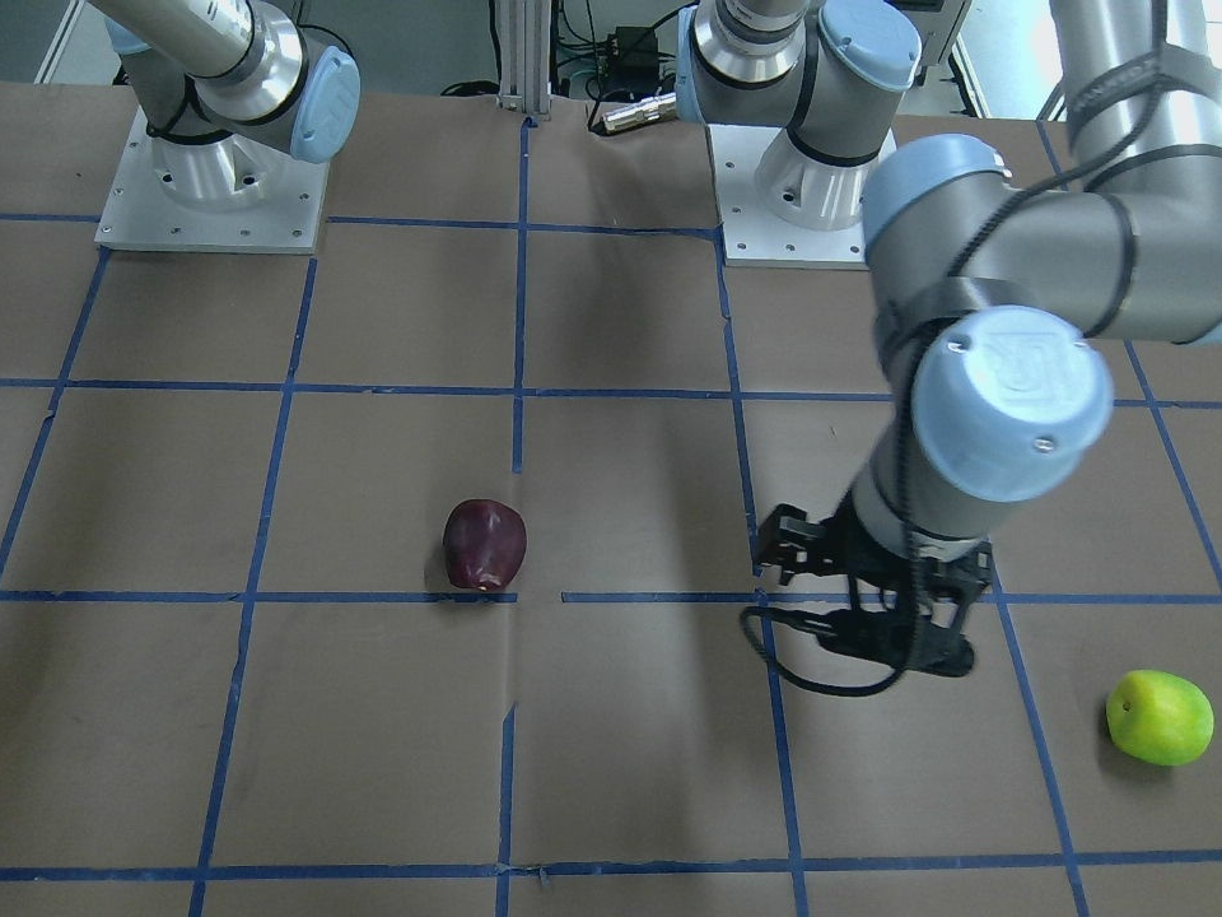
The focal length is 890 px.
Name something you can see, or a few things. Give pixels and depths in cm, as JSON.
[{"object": "aluminium frame post", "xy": [526, 26], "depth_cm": 108.9}]
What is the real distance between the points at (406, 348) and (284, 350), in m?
0.135
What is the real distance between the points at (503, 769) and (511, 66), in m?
0.854
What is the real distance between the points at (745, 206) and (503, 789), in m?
0.741
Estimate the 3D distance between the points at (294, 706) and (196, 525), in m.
0.213
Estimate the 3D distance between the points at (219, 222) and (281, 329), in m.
0.173
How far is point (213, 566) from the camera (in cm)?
85.7
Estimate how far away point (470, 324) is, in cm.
101.1
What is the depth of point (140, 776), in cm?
75.6
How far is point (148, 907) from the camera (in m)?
0.707
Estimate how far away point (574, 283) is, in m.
1.050
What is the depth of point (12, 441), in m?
0.909
